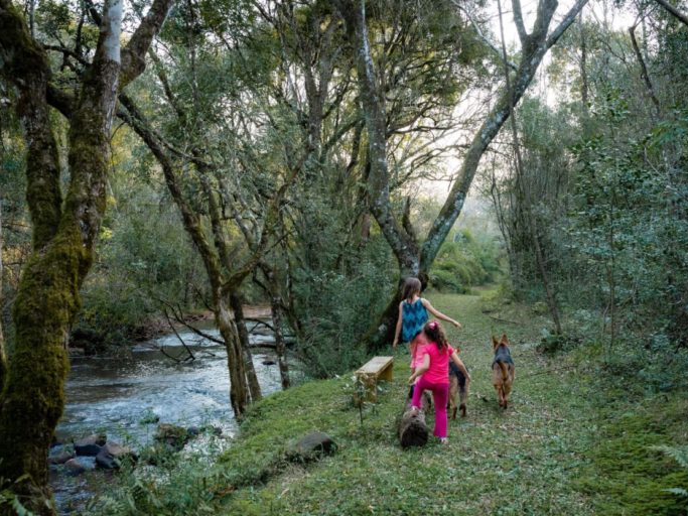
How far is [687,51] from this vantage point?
993 cm

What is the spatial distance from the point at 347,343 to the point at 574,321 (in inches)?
219

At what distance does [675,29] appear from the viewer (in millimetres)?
10457

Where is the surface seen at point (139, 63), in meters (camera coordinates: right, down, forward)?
(-2.58, -2.45, 6.50)

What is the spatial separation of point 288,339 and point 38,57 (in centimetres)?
1100

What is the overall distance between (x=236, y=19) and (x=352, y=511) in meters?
11.2

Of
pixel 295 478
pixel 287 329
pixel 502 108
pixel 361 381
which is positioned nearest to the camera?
pixel 295 478

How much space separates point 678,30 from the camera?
10.2 meters

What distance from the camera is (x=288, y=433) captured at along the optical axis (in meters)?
7.74

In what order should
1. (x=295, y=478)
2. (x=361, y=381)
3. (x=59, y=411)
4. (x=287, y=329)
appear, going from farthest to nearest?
(x=287, y=329) → (x=361, y=381) → (x=295, y=478) → (x=59, y=411)

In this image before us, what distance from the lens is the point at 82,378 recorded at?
15701 mm

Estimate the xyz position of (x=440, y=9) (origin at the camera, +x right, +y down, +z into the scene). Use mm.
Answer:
(3066, -7860, 16101)

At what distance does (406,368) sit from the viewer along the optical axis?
36.9 ft

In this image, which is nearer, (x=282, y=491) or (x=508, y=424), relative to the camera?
(x=282, y=491)

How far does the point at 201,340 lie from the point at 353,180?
8.91 m

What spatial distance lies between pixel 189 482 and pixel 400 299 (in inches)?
334

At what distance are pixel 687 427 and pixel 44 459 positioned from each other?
6113 mm

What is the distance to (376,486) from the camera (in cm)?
507

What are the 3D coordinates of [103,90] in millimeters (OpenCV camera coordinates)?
(-2736, -1907, 5858)

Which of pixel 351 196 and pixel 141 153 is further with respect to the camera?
pixel 351 196

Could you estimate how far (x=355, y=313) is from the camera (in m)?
13.4

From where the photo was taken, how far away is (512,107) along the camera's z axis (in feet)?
35.5
